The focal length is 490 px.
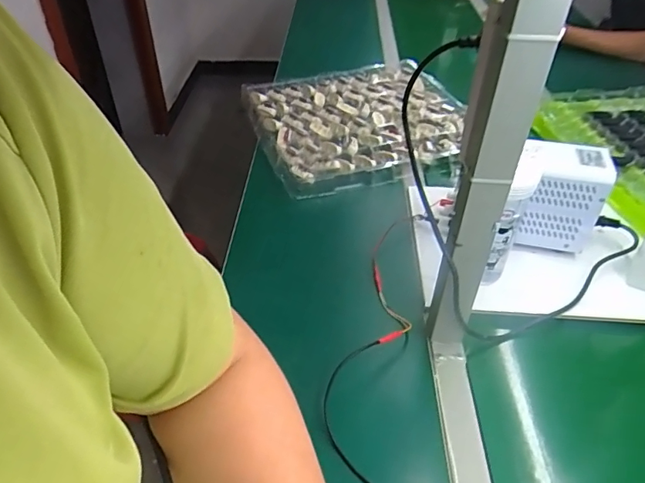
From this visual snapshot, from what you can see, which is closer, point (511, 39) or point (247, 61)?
point (511, 39)

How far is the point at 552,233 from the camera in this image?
28.68 inches

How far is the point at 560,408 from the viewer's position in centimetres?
90.2

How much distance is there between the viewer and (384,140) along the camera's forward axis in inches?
37.63

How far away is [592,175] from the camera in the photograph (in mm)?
669

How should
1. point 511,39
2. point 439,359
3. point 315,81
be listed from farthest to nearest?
point 315,81 → point 439,359 → point 511,39

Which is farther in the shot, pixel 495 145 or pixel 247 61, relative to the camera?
pixel 247 61

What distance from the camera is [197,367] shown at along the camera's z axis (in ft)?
0.880

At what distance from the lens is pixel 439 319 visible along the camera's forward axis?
63.2 cm

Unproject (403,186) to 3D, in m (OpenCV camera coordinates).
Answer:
(0.146, -0.101, 0.908)

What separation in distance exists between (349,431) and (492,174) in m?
0.343

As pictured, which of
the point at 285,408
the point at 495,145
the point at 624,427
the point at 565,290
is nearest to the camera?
the point at 285,408

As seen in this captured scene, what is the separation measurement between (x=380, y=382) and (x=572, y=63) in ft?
3.177

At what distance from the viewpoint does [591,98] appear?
1.037 meters

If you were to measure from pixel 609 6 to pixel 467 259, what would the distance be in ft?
4.038

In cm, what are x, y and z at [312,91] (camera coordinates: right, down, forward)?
(-2.4, -34.0, 111.2)

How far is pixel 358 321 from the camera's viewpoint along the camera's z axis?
2.262 feet

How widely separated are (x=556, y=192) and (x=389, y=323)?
0.934 ft

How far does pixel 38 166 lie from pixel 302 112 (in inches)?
37.32

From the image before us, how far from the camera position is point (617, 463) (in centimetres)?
87.4

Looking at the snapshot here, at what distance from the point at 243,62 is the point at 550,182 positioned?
7.178ft

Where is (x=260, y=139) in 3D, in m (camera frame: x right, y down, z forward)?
(-0.127, -0.208, 0.993)

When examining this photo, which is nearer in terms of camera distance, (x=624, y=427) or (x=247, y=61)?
(x=624, y=427)
